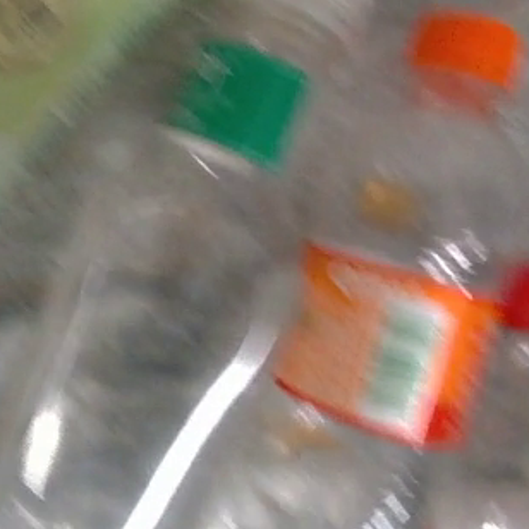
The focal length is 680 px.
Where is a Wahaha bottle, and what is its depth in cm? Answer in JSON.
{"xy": [418, 206], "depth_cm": 22.8}
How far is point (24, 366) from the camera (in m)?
0.221
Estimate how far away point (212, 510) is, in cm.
22.9
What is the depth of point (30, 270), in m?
0.220
